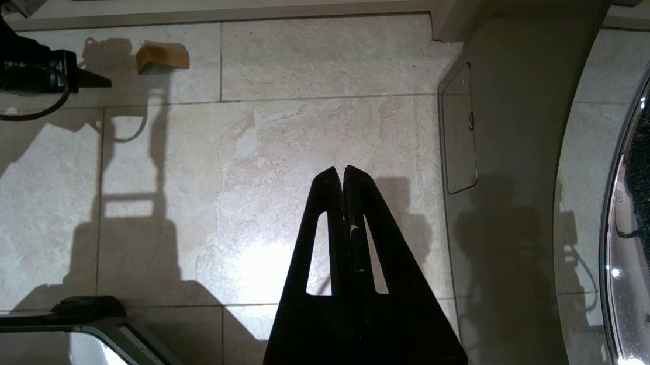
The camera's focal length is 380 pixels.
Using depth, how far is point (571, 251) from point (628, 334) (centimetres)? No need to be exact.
6 centimetres
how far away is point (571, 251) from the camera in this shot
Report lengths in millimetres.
289 millimetres
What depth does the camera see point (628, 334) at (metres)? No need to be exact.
0.24 metres
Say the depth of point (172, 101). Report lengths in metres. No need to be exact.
0.63 metres
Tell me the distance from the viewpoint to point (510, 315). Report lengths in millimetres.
402 millimetres
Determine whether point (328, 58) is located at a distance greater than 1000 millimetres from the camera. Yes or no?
no
